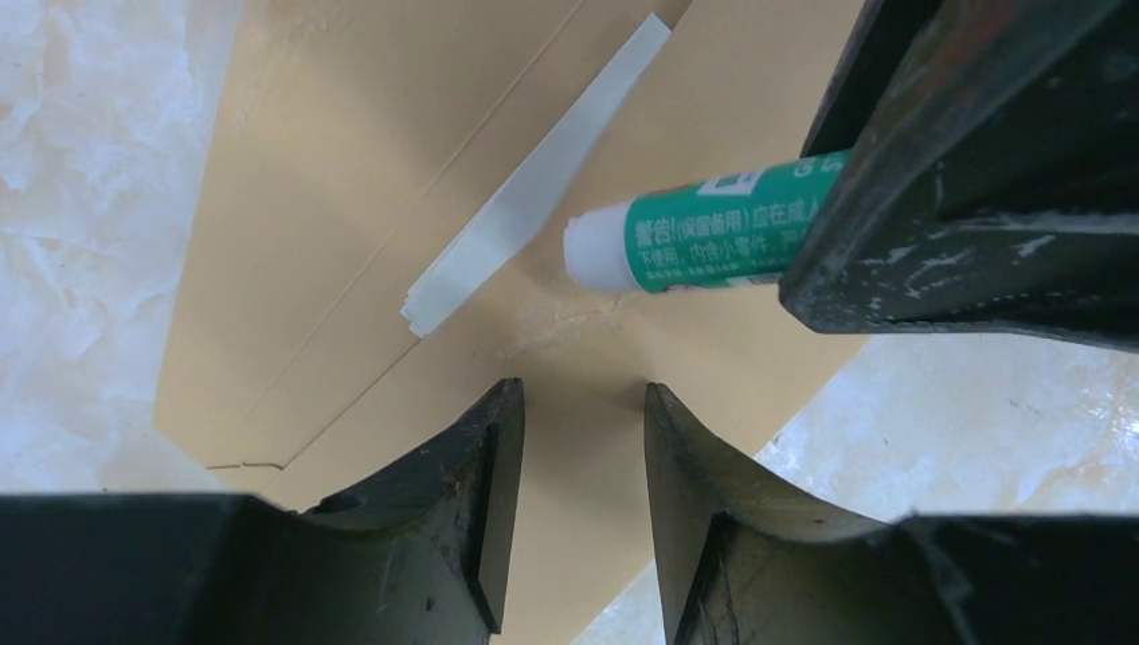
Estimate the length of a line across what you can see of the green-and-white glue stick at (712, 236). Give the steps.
Actual span ≈ 1.8 cm
Opposite edges: (701, 182), (724, 286)
Apparent span = √((724 − 701)² + (286 − 182)²) = 107 px
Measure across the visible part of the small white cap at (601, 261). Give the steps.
Actual span ≈ 1.6 cm
Opposite edges: (595, 210), (605, 291)
Apparent span = √((605 − 595)² + (291 − 210)²) = 82 px
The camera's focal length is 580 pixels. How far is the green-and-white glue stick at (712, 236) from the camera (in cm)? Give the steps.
Depth = focal length × actual span / apparent span = 580 × 1.8 / 107 = 9.8 cm
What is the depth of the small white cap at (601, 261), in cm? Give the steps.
Depth = focal length × actual span / apparent span = 580 × 1.6 / 82 = 11.3 cm
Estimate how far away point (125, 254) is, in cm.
15.2
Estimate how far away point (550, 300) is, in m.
0.150
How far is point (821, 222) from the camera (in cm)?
7.3
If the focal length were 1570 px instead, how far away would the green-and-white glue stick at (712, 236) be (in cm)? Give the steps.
Depth = focal length × actual span / apparent span = 1570 × 1.8 / 107 = 26.4 cm
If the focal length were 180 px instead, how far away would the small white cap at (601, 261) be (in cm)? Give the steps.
Depth = focal length × actual span / apparent span = 180 × 1.6 / 82 = 3.5 cm
